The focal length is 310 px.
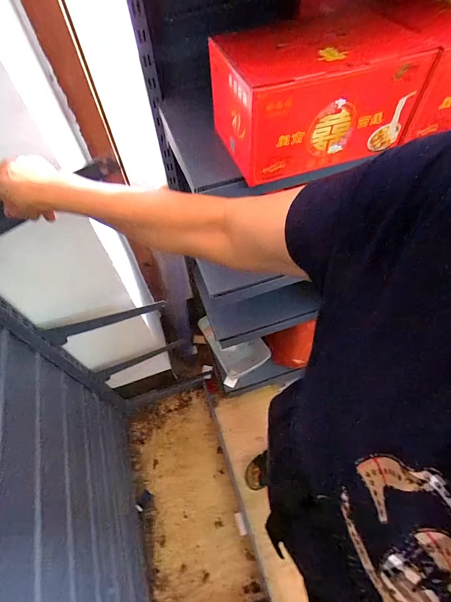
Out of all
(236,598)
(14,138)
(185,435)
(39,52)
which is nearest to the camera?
(14,138)

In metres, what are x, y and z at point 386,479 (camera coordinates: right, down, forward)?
(0.112, 0.124, 0.222)

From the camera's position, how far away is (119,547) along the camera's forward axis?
43.65 inches

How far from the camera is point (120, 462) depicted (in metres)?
1.283

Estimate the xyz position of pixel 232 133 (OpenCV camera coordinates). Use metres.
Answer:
(0.011, -0.271, 0.491)

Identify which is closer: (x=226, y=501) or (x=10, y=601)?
(x=10, y=601)

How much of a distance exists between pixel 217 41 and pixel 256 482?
4.483ft

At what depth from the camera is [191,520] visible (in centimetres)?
120.9

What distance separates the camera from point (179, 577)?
110.6 centimetres

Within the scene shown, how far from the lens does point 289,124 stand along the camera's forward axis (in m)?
0.420

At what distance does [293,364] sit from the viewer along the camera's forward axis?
4.318 feet

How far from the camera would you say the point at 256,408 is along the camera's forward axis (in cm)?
139.7

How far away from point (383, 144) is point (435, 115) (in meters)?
0.078

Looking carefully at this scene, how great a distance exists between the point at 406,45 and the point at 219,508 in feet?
4.804

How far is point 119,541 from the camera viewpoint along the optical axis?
112.0 cm

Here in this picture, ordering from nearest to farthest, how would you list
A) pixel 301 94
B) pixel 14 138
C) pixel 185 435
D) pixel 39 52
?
1. pixel 301 94
2. pixel 14 138
3. pixel 39 52
4. pixel 185 435

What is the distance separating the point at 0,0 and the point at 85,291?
51.7 centimetres

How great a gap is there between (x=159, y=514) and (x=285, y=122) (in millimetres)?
1387

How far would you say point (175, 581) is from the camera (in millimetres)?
1099

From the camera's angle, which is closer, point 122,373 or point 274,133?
point 274,133

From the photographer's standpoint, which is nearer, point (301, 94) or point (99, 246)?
point (301, 94)

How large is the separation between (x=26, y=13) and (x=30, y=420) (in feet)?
2.824

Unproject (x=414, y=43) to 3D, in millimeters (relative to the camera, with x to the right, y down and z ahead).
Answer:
(296, -404, 483)
